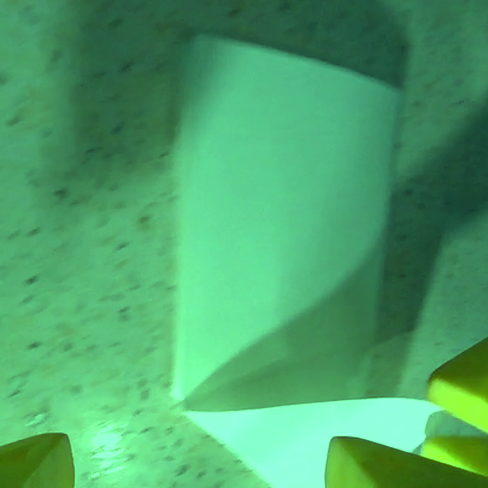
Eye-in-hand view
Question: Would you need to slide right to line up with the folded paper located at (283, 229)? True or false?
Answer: true

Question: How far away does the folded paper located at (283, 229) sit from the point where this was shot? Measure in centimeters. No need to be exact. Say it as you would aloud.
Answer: fifteen centimetres

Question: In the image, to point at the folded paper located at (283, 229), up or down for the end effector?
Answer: up

